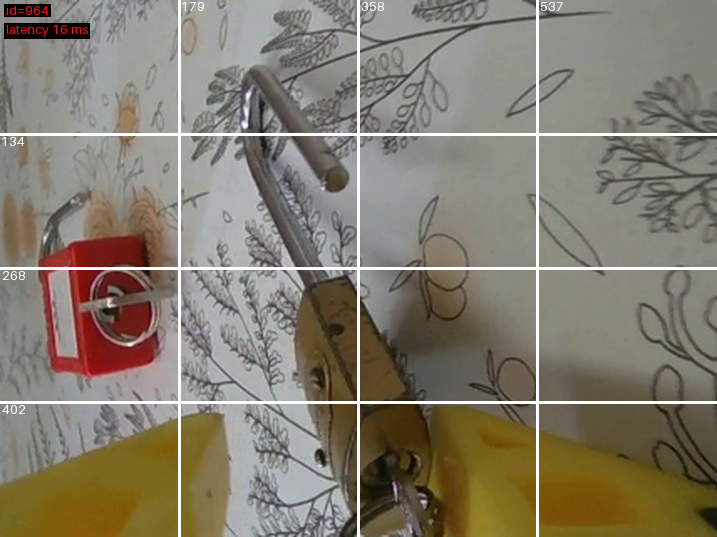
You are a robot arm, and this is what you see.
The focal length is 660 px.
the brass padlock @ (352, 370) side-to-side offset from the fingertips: right 0.003 metres
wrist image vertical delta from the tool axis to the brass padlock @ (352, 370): up 0.014 metres
